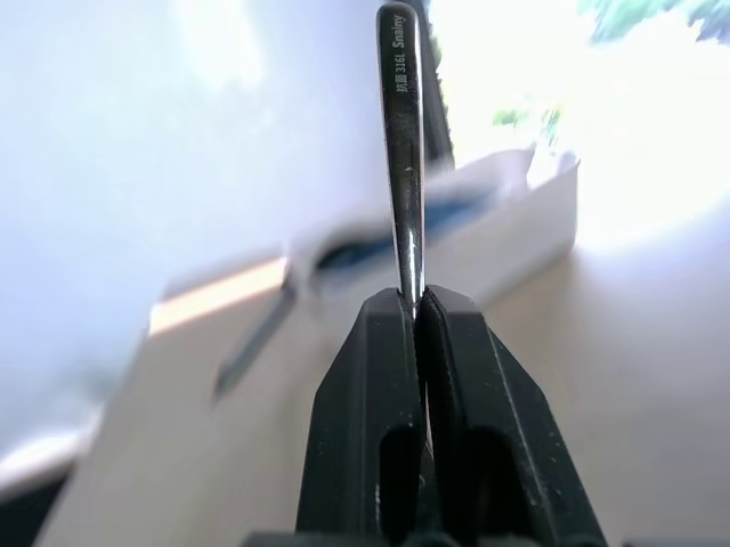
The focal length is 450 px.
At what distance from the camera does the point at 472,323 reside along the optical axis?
0.08 metres

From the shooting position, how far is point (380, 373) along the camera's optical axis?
0.07 metres

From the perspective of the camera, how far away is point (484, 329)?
75 mm

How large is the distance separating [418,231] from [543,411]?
4.5 centimetres

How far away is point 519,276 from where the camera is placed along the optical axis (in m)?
0.30

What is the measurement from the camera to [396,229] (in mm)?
97

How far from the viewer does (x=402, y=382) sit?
0.216 feet

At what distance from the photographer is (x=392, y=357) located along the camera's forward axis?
0.230ft

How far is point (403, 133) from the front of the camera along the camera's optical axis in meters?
0.10

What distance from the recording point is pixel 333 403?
6.7 cm

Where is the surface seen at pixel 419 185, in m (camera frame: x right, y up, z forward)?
(0.011, 0.019, 0.096)

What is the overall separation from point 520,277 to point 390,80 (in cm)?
23.4

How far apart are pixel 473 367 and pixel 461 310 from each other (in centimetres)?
1.4

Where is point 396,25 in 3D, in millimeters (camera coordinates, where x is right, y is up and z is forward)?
(7, 55, 100)

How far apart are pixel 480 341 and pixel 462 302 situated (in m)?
0.01

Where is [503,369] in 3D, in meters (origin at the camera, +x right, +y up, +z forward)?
(0.021, -0.015, 0.069)
